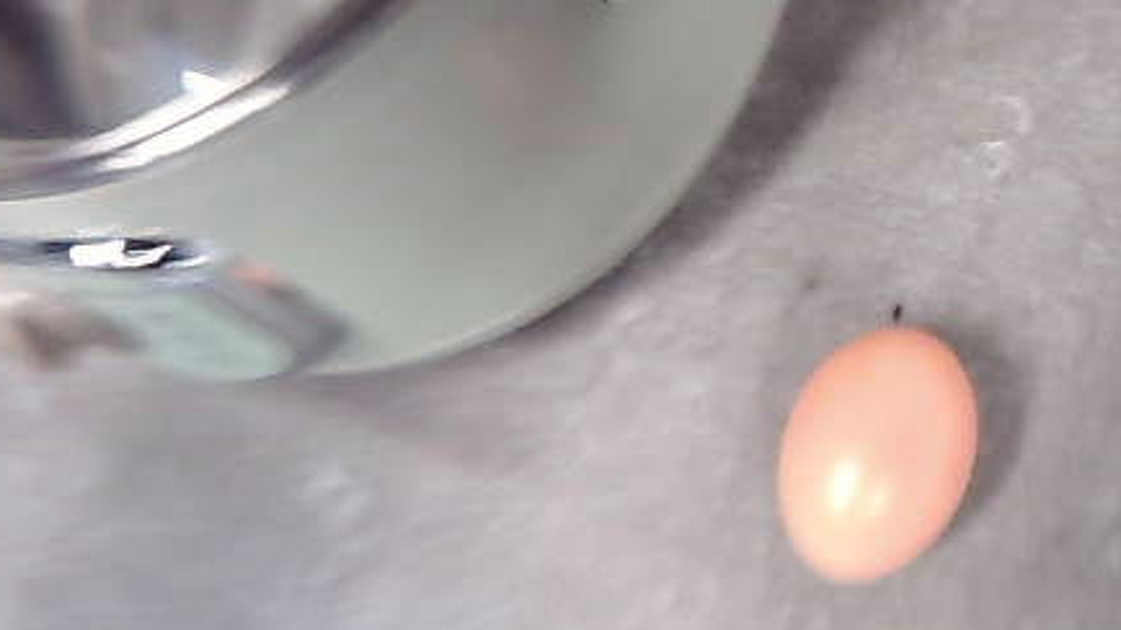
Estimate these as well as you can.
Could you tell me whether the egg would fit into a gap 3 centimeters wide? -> No.
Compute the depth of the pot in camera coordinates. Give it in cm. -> 20.7 centimeters.
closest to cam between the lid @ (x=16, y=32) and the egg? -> The egg.
